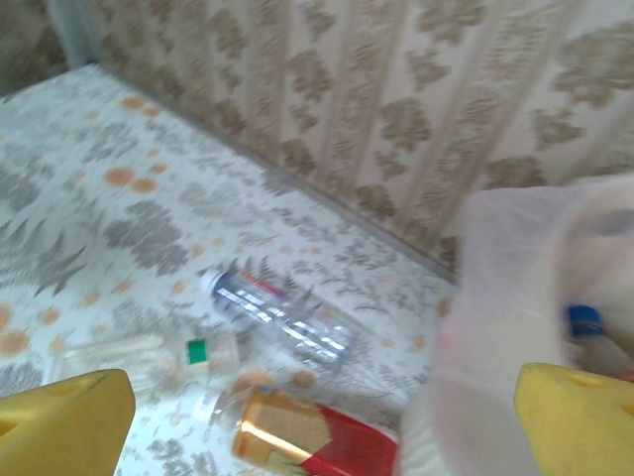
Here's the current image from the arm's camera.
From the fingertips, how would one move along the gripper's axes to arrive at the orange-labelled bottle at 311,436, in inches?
0.3 to the left; 8.6 down; 6.1 forward
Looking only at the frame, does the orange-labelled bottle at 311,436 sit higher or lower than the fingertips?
lower
